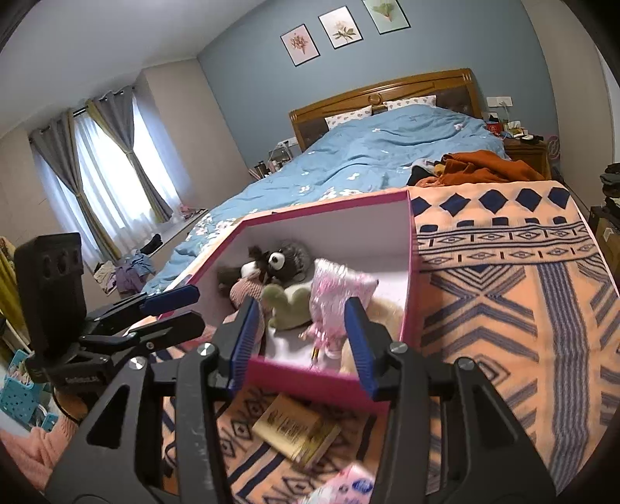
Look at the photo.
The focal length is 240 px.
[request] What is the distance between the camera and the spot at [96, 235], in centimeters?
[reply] Close to 172.8 centimeters.
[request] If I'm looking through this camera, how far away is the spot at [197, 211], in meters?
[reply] Depth: 2.557 meters.
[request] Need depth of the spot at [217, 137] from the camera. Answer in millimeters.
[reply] About 2705 millimeters.
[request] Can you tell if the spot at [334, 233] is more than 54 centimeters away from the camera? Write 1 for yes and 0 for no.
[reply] 0
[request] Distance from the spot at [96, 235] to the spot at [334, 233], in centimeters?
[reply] Somewhere around 249.2 centimeters.
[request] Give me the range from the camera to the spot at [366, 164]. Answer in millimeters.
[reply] Looks like 1054 millimeters.
